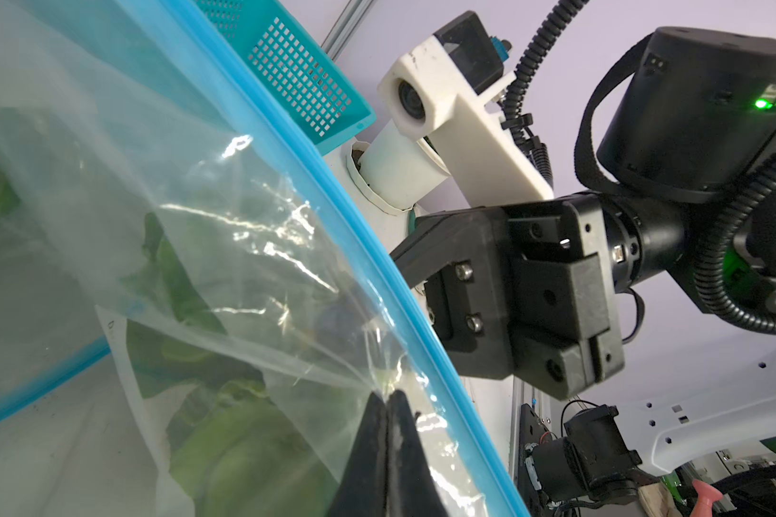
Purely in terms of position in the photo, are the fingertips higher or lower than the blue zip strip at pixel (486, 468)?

Higher.

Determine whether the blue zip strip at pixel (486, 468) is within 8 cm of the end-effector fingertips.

Yep.

